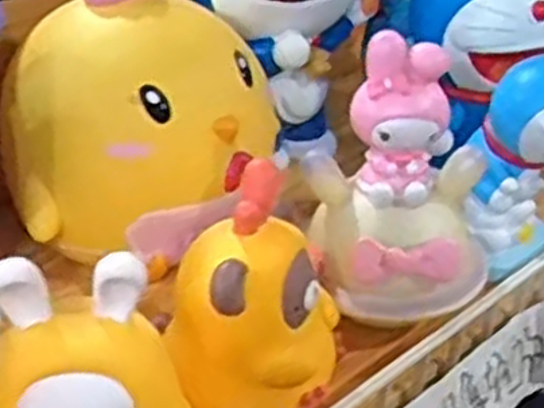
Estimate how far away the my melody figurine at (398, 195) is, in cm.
46.9
